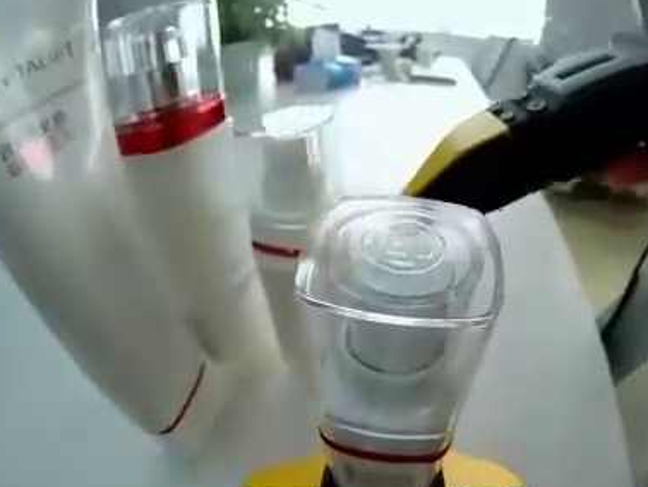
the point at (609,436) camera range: 11.7 centimetres.
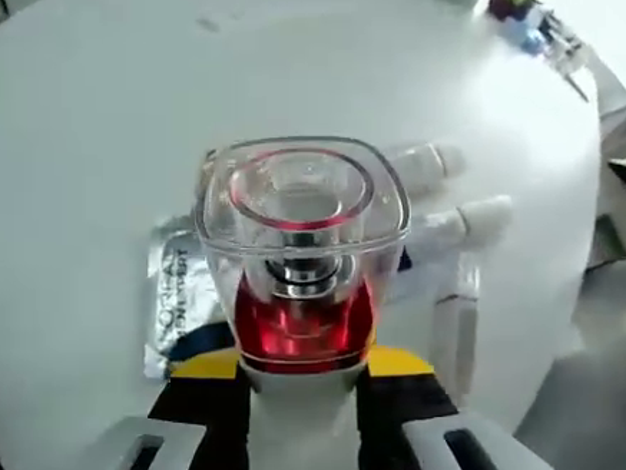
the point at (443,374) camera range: 18.1 centimetres.
